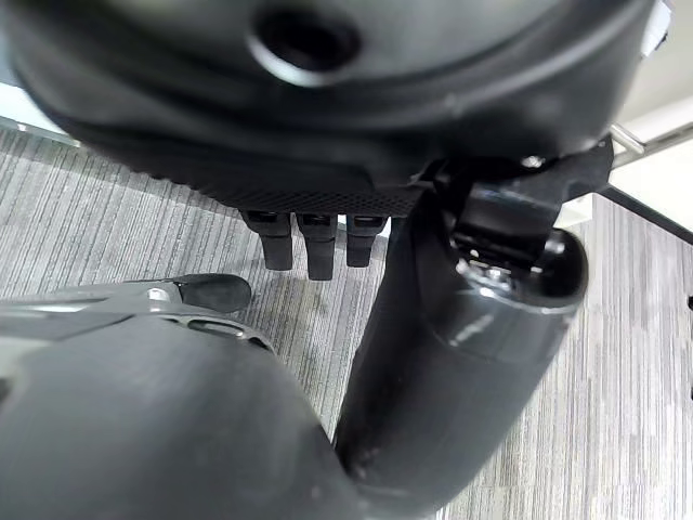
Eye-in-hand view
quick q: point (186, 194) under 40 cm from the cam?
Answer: no
